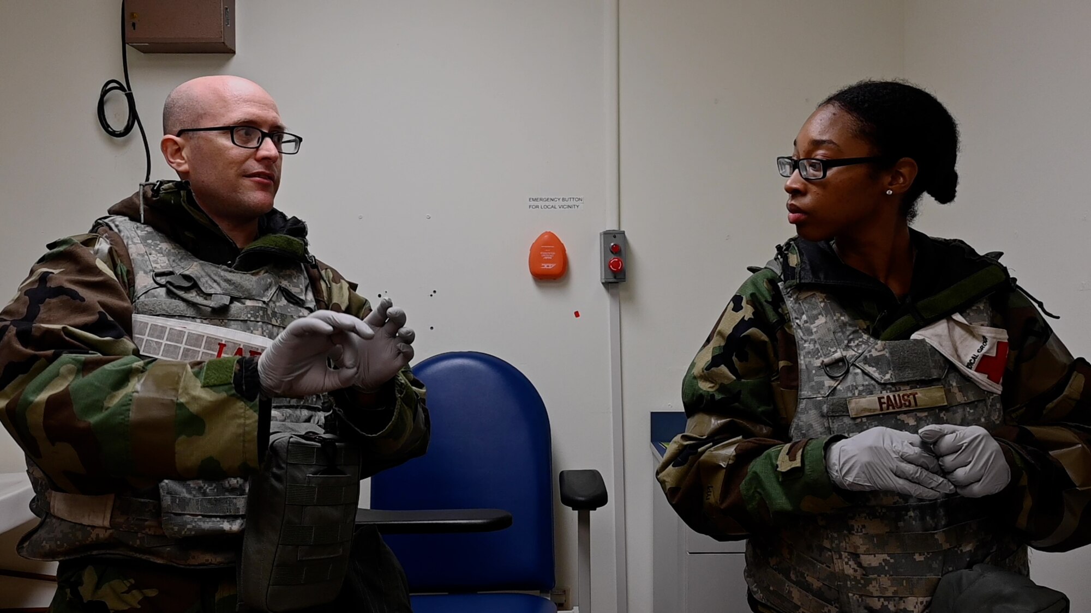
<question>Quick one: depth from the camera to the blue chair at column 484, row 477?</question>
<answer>201 centimeters.</answer>
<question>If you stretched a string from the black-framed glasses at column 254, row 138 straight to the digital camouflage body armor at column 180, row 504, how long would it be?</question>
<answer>60 centimeters.</answer>
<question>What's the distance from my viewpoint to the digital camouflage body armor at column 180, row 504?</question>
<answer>131 centimeters.</answer>
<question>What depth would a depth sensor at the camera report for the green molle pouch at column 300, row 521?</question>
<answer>128 centimeters.</answer>
